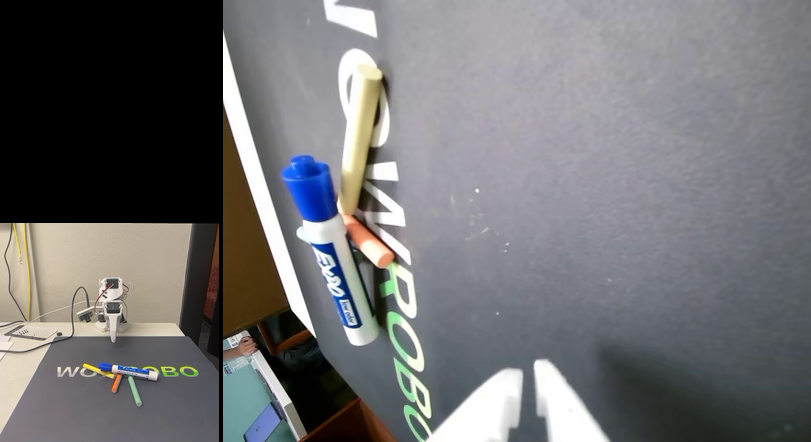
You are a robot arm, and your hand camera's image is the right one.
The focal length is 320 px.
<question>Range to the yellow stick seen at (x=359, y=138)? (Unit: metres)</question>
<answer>roughly 0.132 m</answer>
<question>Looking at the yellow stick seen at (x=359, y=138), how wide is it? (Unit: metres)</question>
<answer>roughly 0.010 m</answer>
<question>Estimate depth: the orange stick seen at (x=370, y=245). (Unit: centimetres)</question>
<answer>roughly 16.0 cm</answer>
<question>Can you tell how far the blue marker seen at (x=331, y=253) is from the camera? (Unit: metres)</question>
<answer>roughly 0.156 m</answer>
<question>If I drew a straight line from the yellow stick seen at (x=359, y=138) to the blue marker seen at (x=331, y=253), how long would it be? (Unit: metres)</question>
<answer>roughly 0.061 m</answer>
